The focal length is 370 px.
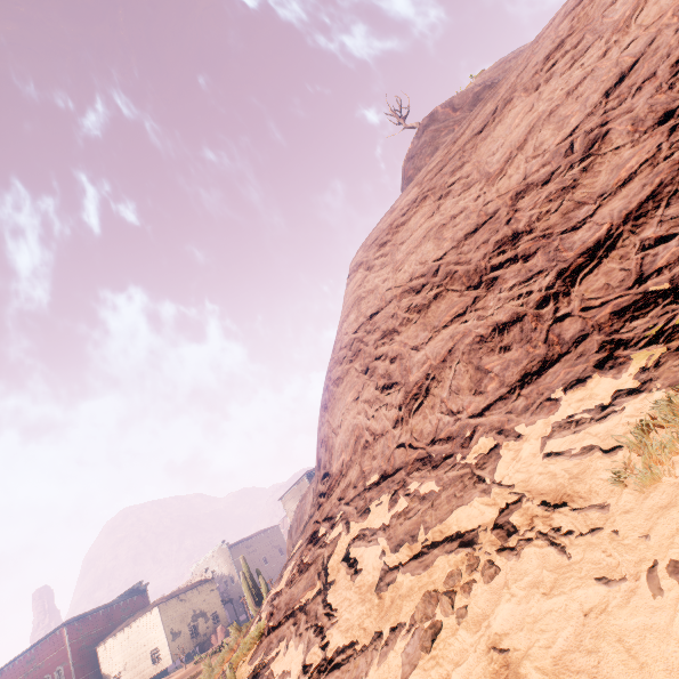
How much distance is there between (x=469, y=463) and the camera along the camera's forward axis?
392 centimetres

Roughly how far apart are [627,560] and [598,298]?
2915 mm

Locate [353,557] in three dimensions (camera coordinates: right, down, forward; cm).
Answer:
(18, 266, 442)

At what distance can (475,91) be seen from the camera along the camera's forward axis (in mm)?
22269

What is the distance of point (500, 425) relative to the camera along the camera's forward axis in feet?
12.9

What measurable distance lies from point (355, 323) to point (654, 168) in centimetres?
706

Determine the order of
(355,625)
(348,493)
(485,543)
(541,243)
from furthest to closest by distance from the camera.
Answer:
(348,493)
(541,243)
(355,625)
(485,543)

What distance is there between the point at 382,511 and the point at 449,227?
642cm

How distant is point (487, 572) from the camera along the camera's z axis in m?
2.26

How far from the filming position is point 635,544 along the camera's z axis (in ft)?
5.27

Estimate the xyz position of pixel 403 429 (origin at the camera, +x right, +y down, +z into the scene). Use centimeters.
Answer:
(106, 148, 595)

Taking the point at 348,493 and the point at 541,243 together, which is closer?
the point at 541,243

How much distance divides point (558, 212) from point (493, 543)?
16.0ft

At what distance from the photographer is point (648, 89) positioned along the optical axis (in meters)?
4.91

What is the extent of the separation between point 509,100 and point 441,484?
9585 millimetres

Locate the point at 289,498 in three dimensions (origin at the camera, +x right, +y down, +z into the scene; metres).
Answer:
(-7.02, 22.68, 52.16)

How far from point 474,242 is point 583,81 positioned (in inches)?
130

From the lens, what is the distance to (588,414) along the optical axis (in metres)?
2.81

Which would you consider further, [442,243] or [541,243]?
[442,243]

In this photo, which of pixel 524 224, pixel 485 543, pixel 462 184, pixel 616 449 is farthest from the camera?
pixel 462 184

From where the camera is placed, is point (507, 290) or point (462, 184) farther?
point (462, 184)

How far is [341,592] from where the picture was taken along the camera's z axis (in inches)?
154

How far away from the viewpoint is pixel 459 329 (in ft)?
19.2
